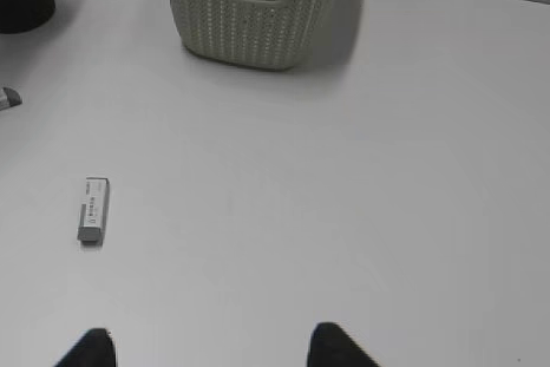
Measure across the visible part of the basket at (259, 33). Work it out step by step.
True span ≈ 12.1 cm
Edge pixels: (178, 29), (319, 29)
Apparent span = 319 - 178 = 141 px
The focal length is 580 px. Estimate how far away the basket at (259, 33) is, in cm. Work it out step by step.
Distance = focal length * true span / apparent span = 580 * 12.1 / 141 = 49.8 cm
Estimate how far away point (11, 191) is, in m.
0.429
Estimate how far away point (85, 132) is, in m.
0.467
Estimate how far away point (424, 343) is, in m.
0.375
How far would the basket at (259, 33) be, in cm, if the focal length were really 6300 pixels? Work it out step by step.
Distance = focal length * true span / apparent span = 6300 * 12.1 / 141 = 540.6 cm
